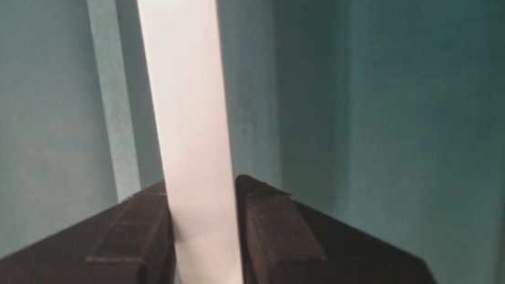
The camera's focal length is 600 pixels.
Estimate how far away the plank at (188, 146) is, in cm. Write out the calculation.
Physical span ≈ 1.5 cm
Endpoints: (159, 149), (230, 142)
Span in the image = √((230 − 159)² + (149 − 142)²) = 71 px
Depth = focal length × physical span ÷ span in the image = 600 × 1.5 ÷ 71 = 12.7 cm
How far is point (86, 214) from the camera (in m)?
0.297
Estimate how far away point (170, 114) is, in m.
0.121
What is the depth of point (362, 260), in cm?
9.2
